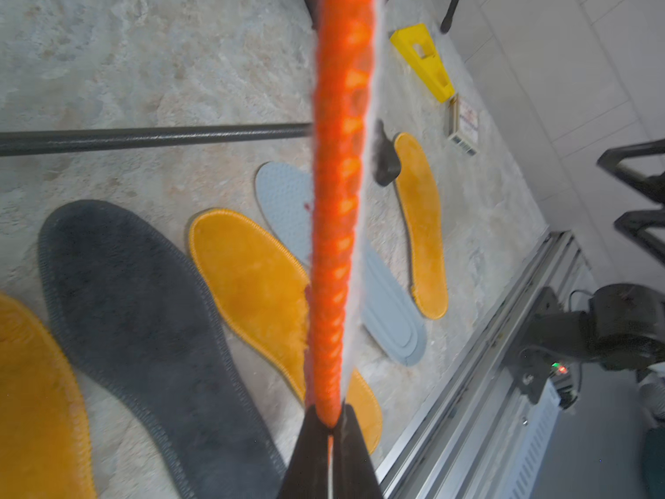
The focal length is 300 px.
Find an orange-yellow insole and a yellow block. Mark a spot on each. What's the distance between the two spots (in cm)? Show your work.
Orange-yellow insole: at (417, 192), depth ≈ 39.3 cm
Yellow block: at (412, 41), depth ≈ 48.9 cm
Offset in the image plane ≈ 25.2 cm
Depth offset = 48.9 - 39.3 = 9.6 cm
Total distance = √(offset in the image plane² + depth offset²) = √(25.2² + 9.6²) = 27.0 cm
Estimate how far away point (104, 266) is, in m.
0.20
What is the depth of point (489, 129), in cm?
56.7
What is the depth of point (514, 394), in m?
0.39
